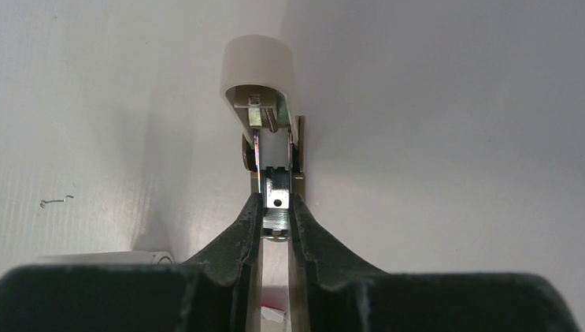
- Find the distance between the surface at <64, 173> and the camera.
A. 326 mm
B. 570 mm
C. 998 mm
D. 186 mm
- D
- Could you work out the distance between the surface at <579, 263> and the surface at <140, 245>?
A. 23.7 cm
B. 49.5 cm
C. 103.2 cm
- A
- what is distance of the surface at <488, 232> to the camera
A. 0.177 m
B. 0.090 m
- A
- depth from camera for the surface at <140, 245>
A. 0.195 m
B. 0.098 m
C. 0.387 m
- A
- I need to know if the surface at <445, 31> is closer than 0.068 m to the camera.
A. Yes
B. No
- B
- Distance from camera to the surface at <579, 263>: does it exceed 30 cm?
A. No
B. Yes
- A
